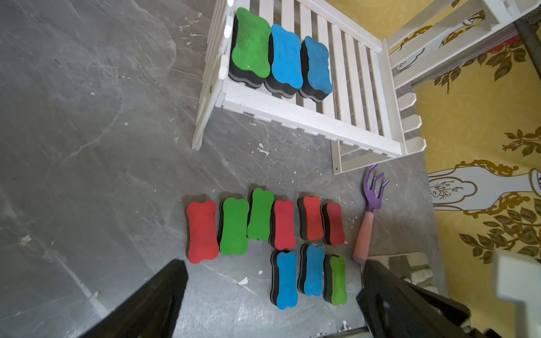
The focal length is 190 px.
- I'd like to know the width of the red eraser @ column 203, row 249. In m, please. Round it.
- My estimate is 0.03 m.
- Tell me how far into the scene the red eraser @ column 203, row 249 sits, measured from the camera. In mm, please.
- Estimated at 241 mm.
